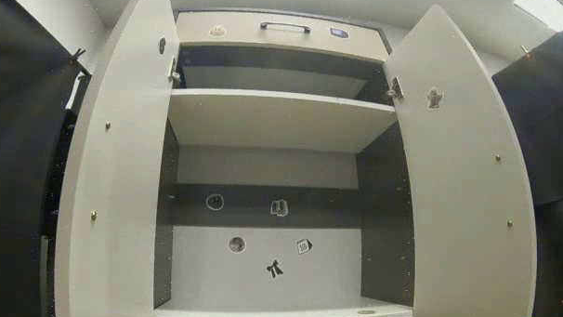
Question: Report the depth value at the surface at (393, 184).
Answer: Around 23.6 inches.

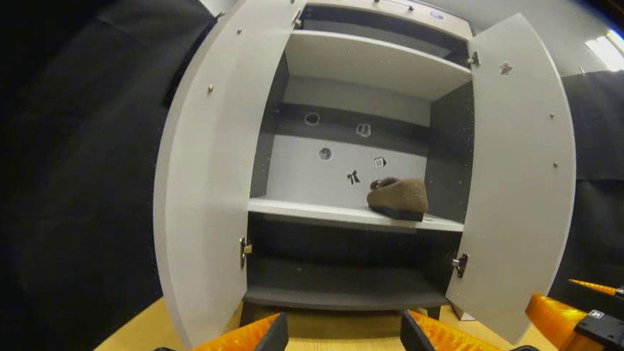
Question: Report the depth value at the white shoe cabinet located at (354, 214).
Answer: Around 15.8 inches.

